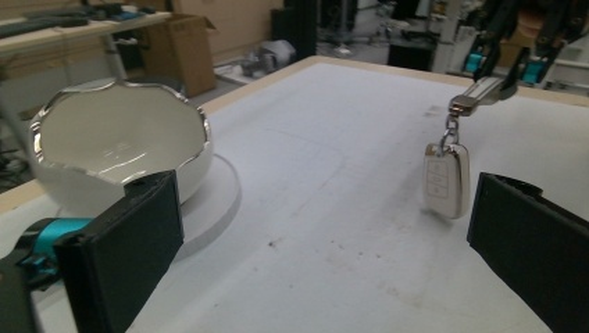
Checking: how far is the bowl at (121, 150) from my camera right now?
0.29 m
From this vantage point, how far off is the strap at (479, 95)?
0.24 m
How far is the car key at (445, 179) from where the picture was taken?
0.25 m
